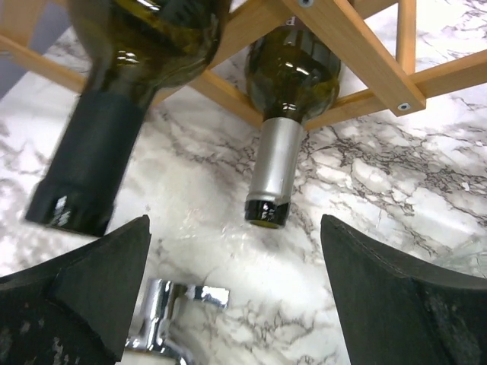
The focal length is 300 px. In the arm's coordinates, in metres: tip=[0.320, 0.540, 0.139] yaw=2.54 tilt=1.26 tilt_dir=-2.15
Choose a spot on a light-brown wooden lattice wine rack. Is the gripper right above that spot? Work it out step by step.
Light-brown wooden lattice wine rack: pixel (398, 89)
Spot straight below the gripper: (249, 258)
Gap right in the picture ≈ 0.101 m
Gap up in the picture ≈ 0.085 m
Picture right, in the arm's axes = (cos(yaw), sin(yaw)) = (cos(2.54), sin(2.54)) = (-0.824, 0.566)
Picture up, in the arm's axes = (-sin(yaw), cos(yaw)) = (-0.566, -0.824)
Move = gap right * picture right + gap up * picture up = 0.101 * (-0.824, 0.566) + 0.085 * (-0.566, -0.824) = (-0.131, -0.013) m
Target = tip + move = (0.320, 0.540) + (-0.131, -0.013) = (0.189, 0.527) m
Distance to move = sqrt((-0.131)^2 + (-0.013)^2) = 0.132 m
Lined up (within 0.02 m)? 0.132 >= 0.02, so no
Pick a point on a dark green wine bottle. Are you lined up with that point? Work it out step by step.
Dark green wine bottle: pixel (291, 68)
Spot straight below the gripper: (249, 258)
Gap right in the picture ≈ 0.036 m
Gap up in the picture ≈ 0.106 m
Picture right, in the arm's axes = (cos(yaw), sin(yaw)) = (cos(2.54), sin(2.54)) = (-0.824, 0.566)
Picture up, in the arm's axes = (-sin(yaw), cos(yaw)) = (-0.566, -0.824)
Move = gap right * picture right + gap up * picture up = 0.036 * (-0.824, 0.566) + 0.106 * (-0.566, -0.824) = (-0.090, -0.067) m
Target = tip + move = (0.320, 0.540) + (-0.090, -0.067) = (0.230, 0.473) m
Distance to move = sqrt((-0.090)^2 + (-0.067)^2) = 0.112 m
Lined up (within 0.02 m)? 0.112 >= 0.02, so no
